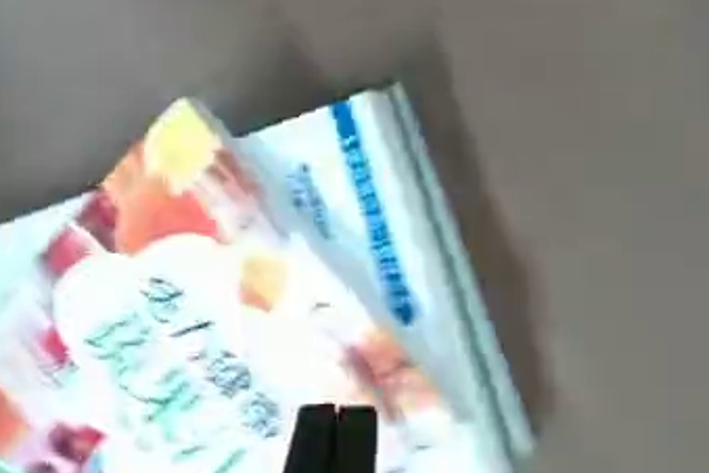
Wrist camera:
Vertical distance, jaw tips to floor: 20.7 centimetres
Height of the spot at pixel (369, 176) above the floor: 4.5 centimetres
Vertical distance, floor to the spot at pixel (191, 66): 0.0 centimetres
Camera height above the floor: 35.6 centimetres
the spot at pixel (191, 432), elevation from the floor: 5.0 centimetres
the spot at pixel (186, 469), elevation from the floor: 5.0 centimetres
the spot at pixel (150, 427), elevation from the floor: 5.0 centimetres
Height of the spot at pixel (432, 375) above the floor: 4.8 centimetres
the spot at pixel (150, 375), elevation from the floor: 5.0 centimetres
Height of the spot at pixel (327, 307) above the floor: 5.1 centimetres
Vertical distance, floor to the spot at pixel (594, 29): 0.0 centimetres
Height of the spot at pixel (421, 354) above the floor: 4.7 centimetres
